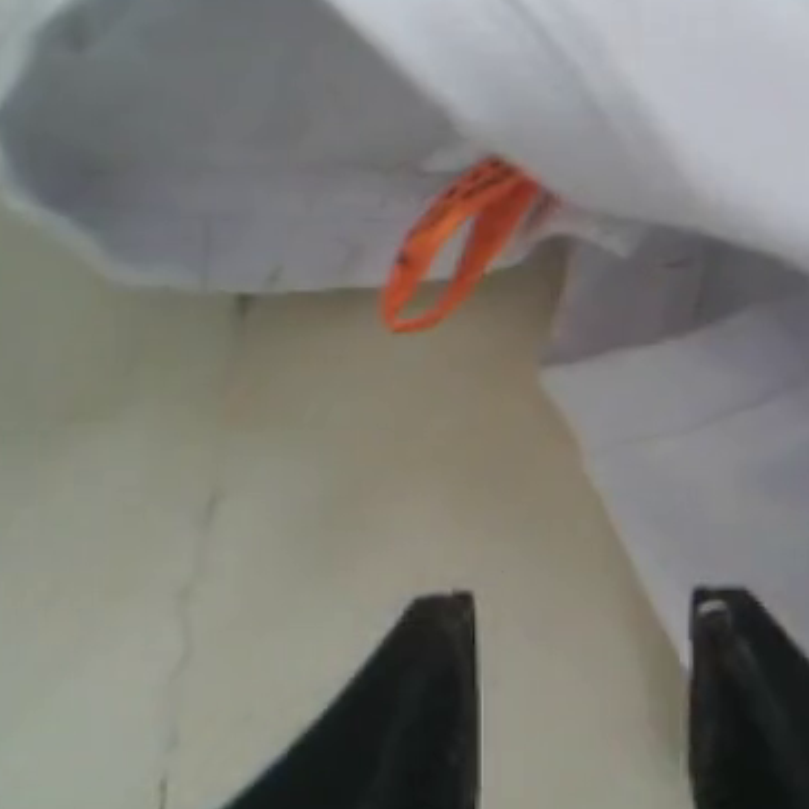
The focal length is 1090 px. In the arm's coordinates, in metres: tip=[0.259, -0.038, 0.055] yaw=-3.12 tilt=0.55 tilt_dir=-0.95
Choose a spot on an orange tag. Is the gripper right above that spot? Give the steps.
Orange tag: pixel (491, 197)
Spot straight below the gripper: (722, 601)
Offset right in the image ≈ -0.041 m
Offset up in the image ≈ 0.073 m
Image right, in the arm's axes = (cos(yaw), sin(yaw)) = (cos(-3.12), sin(-3.12)) = (-1.000, -0.022)
Image up, in the arm's axes = (-sin(yaw), cos(yaw)) = (0.022, -1.000)
Move = offset right × image right + offset up × image up = -0.041 × (-1.000, -0.022) + 0.073 × (0.022, -1.000) = (0.043, -0.072) m
New position = tip + move = (0.259, -0.038) + (0.043, -0.072) = (0.302, -0.110) m
Distance to move = √(0.043² + (-0.072)²) = 0.084 m
Lined up (within 0.02 m)? 0.084 ≥ 0.02, so no
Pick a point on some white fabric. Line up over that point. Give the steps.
White fabric: pixel (228, 79)
Spot straight below the gripper: (722, 601)
Offset right in the image ≈ -0.101 m
Offset up in the image ≈ 0.103 m
Image right, in the arm's axes = (cos(yaw), sin(yaw)) = (cos(-3.12), sin(-3.12)) = (-1.000, -0.022)
Image up, in the arm's axes = (-sin(yaw), cos(yaw)) = (0.022, -1.000)
Move = offset right × image right + offset up × image up = -0.101 × (-1.000, -0.022) + 0.103 × (0.022, -1.000) = (0.103, -0.101) m
New position = tip + move = (0.259, -0.038) + (0.103, -0.101) = (0.362, -0.139) m
Distance to move = √(0.103² + (-0.101)²) = 0.144 m
Lined up to begin with (within 0.02 m)? 0.144 ≥ 0.02, so no
